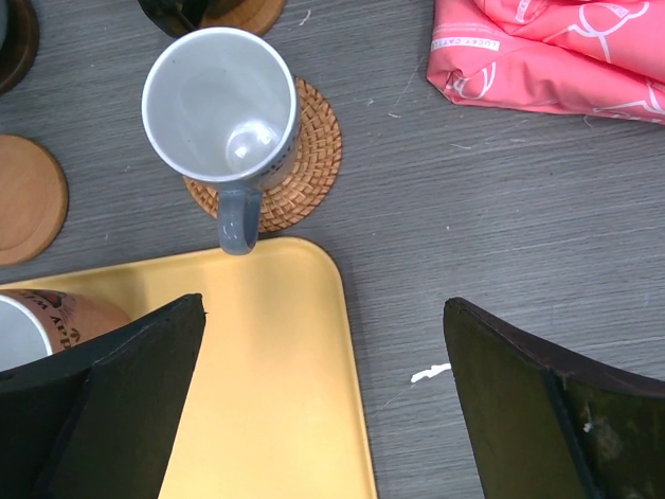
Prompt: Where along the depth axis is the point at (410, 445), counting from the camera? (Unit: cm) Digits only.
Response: 26.3

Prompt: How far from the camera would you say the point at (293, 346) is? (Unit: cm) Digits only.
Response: 26.7

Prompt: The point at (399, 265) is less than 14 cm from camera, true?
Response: No.

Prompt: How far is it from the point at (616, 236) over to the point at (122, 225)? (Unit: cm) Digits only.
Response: 32.2

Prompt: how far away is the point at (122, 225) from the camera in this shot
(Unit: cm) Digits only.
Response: 27.8

